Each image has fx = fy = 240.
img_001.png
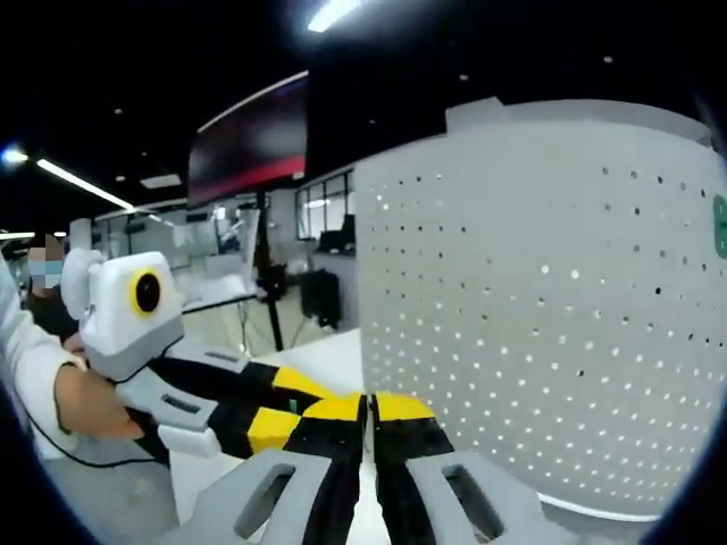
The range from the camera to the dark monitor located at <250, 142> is 58 centimeters.
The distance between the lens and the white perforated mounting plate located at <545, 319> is 15 centimeters.
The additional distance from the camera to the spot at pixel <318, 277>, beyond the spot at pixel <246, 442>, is 254 centimeters.
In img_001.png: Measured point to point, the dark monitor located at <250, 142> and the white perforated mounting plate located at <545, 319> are 79 centimeters apart.
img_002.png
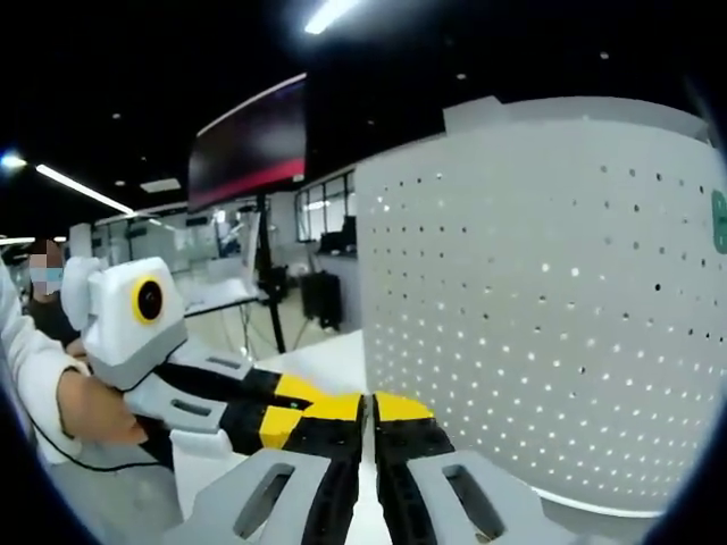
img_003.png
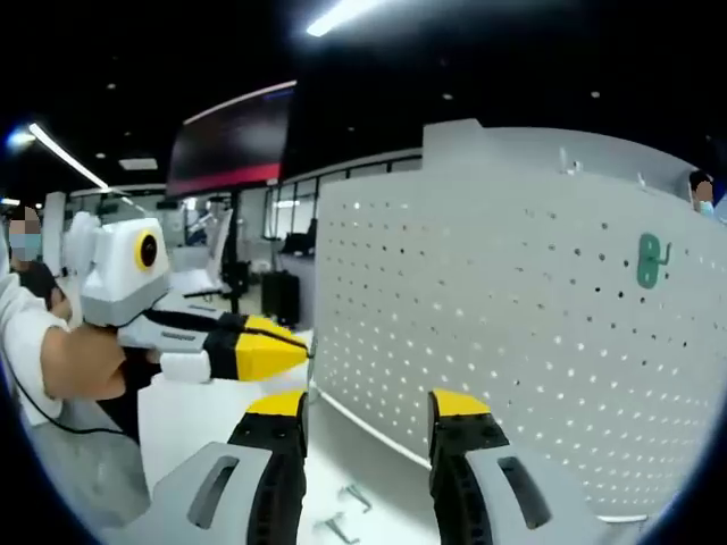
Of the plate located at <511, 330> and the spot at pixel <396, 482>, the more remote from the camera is the spot at pixel <396, 482>.
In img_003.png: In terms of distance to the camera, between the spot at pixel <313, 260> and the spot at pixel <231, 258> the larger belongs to the spot at pixel <313, 260>.
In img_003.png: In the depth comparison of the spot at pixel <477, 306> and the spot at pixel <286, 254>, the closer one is the spot at pixel <477, 306>.
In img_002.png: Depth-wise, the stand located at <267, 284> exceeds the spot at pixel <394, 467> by 77 centimeters.
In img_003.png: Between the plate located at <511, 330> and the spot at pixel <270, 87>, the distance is 85 centimeters.
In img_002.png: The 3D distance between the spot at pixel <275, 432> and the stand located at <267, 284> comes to 80 centimeters.
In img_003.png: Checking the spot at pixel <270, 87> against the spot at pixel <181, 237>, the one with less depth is the spot at pixel <270, 87>.
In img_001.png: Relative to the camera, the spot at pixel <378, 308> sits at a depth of 32 centimeters.
